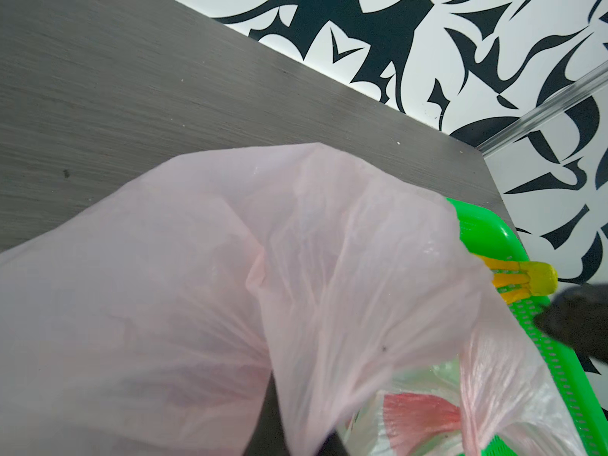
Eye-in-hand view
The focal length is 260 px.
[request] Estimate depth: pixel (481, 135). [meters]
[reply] Around 0.799 m.
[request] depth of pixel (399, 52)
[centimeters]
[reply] The depth is 54.5 cm.
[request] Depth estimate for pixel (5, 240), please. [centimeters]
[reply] Roughly 19.1 cm from the viewpoint.
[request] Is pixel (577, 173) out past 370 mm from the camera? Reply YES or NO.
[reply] YES
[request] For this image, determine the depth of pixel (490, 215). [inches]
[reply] It's about 16.7 in away.
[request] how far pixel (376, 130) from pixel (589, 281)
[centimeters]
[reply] Straight line: 60.0 cm.
